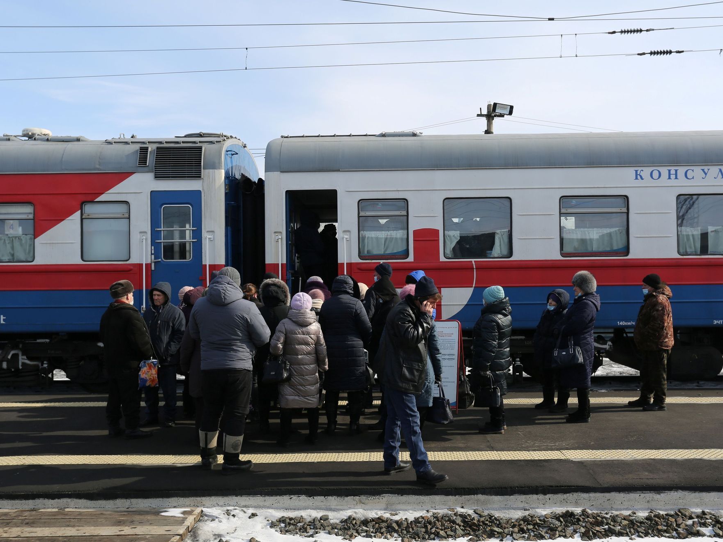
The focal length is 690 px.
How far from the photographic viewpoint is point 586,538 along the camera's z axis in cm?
452

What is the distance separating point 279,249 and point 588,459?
5.14 meters

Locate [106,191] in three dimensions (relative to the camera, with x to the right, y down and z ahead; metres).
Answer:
(-3.63, -1.13, 9.79)

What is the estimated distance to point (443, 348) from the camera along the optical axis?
7.30 metres

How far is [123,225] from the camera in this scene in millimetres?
9800

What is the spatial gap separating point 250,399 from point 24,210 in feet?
18.2

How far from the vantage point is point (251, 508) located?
5134 millimetres

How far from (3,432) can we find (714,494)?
6956 millimetres

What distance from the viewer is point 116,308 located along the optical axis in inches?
279

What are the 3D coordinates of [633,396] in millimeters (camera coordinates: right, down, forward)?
(3592, 1662, 9035)

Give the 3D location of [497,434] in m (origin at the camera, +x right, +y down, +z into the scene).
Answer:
(1.42, 1.71, 7.18)

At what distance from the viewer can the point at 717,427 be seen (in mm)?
7218

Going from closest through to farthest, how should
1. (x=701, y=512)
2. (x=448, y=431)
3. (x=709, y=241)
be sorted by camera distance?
1. (x=701, y=512)
2. (x=448, y=431)
3. (x=709, y=241)

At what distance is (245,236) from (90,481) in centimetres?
557

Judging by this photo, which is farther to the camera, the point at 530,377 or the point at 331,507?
the point at 530,377

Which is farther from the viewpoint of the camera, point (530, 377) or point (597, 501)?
point (530, 377)

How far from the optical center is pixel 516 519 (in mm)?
4853

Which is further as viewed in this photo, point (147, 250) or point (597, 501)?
point (147, 250)

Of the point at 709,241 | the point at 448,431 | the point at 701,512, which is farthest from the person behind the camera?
the point at 709,241

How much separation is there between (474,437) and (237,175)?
5.67 metres

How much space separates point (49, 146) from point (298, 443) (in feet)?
20.1

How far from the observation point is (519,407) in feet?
27.9

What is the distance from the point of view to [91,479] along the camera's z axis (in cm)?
572
